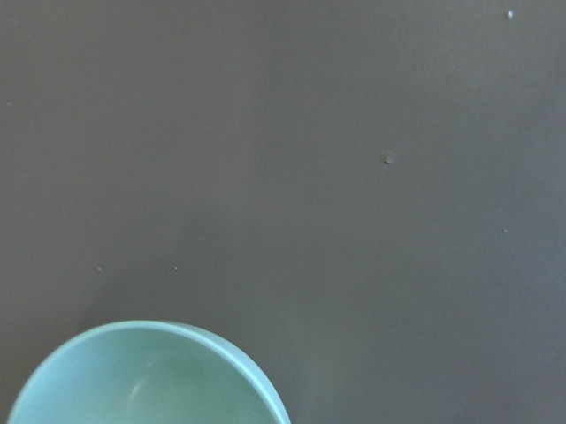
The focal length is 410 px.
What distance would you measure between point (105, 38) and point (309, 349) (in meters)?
0.221

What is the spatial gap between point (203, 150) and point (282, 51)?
72mm

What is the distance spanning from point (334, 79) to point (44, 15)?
0.634 feet

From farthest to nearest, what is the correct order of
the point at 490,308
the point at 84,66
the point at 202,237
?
the point at 84,66 > the point at 202,237 > the point at 490,308

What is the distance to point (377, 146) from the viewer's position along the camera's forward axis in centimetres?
21.7

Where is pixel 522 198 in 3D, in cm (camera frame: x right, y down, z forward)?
(11.8, -0.6, 20.3)

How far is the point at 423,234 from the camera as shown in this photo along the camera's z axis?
0.210 m

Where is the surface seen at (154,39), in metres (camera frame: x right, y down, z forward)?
(-0.078, -0.103, 0.246)

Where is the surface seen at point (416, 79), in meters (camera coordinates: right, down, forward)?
(0.070, -0.069, 0.216)

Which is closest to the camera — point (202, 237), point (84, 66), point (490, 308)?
point (490, 308)

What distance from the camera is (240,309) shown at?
225 mm

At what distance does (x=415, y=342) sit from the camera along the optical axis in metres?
0.207

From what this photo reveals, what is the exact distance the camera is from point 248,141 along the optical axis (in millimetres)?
231

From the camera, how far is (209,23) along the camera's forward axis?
9.46 inches

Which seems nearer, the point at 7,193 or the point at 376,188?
the point at 376,188

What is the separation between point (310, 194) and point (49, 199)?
16.1 centimetres

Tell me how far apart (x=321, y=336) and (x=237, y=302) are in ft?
0.161

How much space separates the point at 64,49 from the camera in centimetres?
25.7

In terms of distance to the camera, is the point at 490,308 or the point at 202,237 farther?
the point at 202,237

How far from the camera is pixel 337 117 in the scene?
0.222m

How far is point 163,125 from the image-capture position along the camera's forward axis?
24.1 centimetres

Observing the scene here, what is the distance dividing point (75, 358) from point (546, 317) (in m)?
0.225

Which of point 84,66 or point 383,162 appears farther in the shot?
point 84,66
